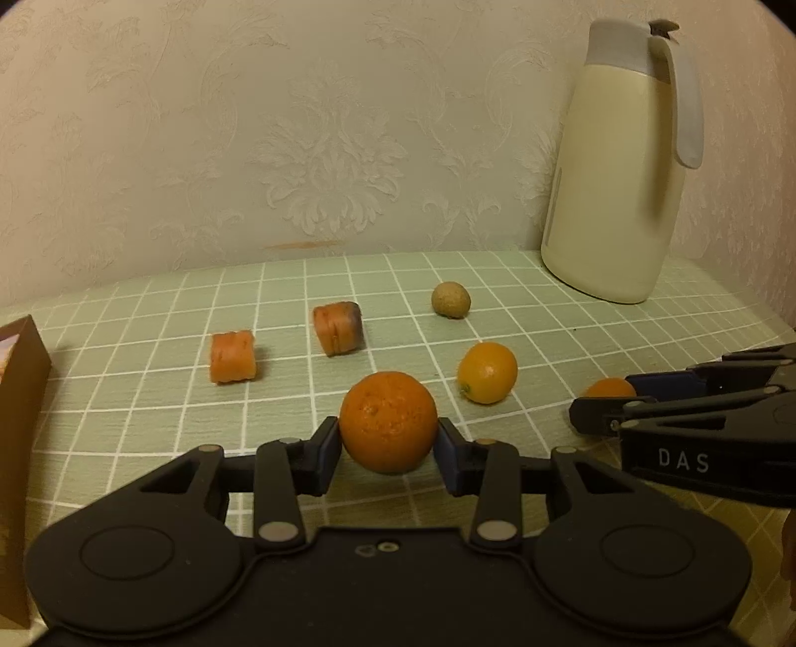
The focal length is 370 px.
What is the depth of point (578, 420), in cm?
17.4
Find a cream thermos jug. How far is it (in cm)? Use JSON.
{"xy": [616, 169], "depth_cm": 24.5}
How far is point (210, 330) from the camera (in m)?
0.246
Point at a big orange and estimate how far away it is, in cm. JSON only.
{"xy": [389, 422], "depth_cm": 13.4}
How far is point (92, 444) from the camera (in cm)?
15.4
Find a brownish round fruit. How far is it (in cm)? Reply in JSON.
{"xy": [451, 300], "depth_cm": 26.0}
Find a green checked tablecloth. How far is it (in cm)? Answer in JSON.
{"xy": [148, 398], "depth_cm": 18.9}
